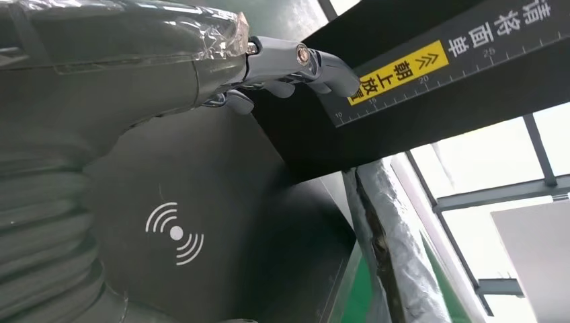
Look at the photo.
1. Along the viewing direction, how far away is point x=99, y=221? Measure in millimetres. Digits only.
213
2. Estimate the camera's range to point x=121, y=289. Measure in millimetres. Digits only.
213
3. How far apart are point x=99, y=221 and point x=121, y=289 in real space, point to point? Measure in millimetres. Digits only.
52
